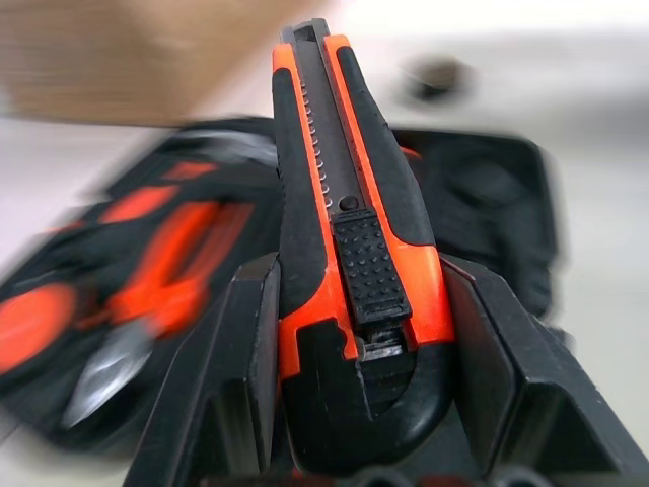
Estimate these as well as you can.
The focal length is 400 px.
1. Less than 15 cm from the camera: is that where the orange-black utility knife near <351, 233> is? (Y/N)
Y
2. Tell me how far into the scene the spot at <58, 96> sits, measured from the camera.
~39.8 cm
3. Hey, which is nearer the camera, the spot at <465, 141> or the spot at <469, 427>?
The spot at <469, 427>
